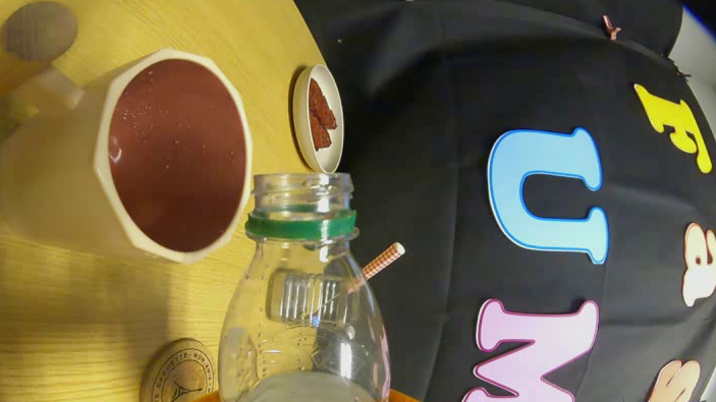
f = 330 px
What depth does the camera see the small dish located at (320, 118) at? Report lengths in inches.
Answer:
About 23.5 in
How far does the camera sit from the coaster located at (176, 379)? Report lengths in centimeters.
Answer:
About 21.7 cm
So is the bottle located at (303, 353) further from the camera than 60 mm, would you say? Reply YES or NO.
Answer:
YES
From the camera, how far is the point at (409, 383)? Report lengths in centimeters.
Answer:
About 56.6 cm
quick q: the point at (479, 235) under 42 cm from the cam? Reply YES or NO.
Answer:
NO
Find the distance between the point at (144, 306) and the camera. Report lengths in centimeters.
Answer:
About 21.0 cm
